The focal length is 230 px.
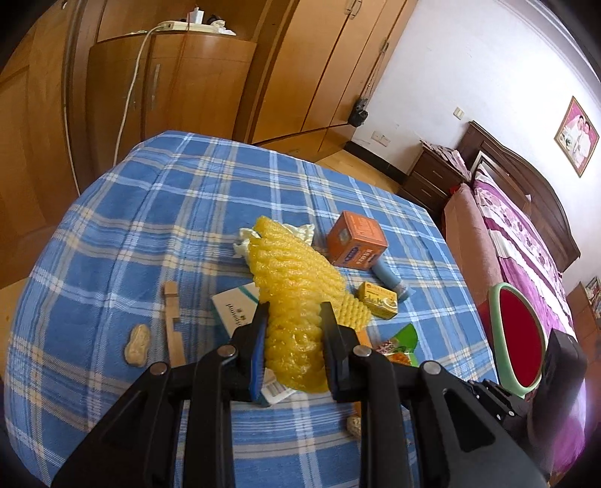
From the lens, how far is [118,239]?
0.171m

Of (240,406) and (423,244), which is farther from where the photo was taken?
(423,244)

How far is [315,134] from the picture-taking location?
49.82 inches

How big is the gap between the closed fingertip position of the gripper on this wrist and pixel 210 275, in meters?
0.096

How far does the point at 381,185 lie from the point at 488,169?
1047 millimetres

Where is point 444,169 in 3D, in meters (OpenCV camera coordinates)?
(1.166, -0.624, 1.487)

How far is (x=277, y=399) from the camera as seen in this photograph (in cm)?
12.4

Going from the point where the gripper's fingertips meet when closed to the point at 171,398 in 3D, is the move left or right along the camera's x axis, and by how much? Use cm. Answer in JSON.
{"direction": "left", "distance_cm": 4.1}

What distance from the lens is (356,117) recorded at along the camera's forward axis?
5.125 feet

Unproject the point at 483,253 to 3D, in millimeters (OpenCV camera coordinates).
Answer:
(839, 24, 793)

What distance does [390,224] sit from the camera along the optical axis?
0.352 metres

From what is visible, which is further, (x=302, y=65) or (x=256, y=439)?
(x=302, y=65)

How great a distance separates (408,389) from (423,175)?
1.940m

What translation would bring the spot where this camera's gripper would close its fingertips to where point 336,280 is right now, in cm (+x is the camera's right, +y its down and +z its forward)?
(2.3, -1.6, 0.2)

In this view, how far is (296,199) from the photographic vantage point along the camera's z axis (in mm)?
305

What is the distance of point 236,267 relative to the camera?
20.3cm

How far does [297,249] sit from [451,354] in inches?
9.62

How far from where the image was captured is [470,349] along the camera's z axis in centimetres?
22.7

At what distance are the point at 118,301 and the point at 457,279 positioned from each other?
0.452 metres

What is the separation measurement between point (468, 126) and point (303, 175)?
6.801ft

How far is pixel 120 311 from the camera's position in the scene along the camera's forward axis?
13.5 cm

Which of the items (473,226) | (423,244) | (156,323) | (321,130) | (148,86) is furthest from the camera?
(321,130)

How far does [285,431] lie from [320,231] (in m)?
0.217

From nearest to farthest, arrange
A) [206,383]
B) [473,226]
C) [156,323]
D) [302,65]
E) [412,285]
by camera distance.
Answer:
[206,383] < [156,323] < [412,285] < [302,65] < [473,226]

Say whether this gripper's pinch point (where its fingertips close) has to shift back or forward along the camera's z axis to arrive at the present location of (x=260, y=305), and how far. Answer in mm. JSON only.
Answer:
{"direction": "back", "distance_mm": 24}

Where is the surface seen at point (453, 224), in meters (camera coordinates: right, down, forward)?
(1.035, -0.161, 1.280)

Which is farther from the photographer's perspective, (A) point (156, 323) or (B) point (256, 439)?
(A) point (156, 323)
